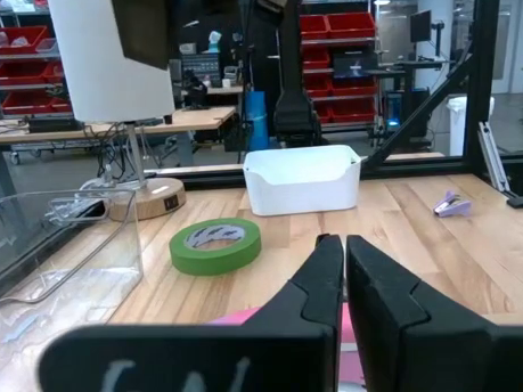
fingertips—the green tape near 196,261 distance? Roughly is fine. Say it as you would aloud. thirty-eight centimetres
